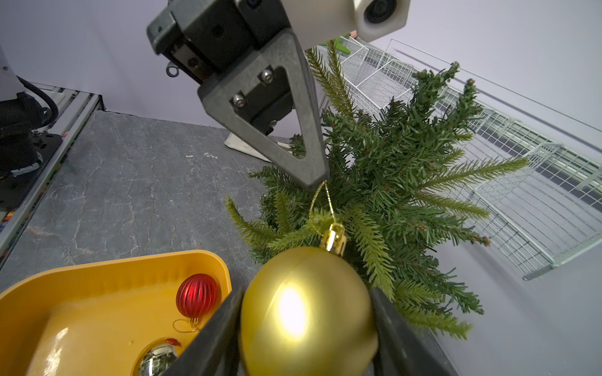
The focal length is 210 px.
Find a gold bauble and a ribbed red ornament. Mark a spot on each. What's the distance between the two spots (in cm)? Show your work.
Gold bauble: at (308, 326), depth ~ 6.7 cm
Ribbed red ornament: at (197, 291), depth ~ 30.8 cm
Difference in the image plane ~ 18.8 cm
Depth difference = 30.8 - 6.7 = 24.1 cm
Total distance = sqrt(difference in the image plane**2 + depth difference**2) = sqrt(18.8**2 + 24.1**2) = 30.6 cm
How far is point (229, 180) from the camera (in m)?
0.57
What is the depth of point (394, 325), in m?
0.07
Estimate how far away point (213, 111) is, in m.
0.12
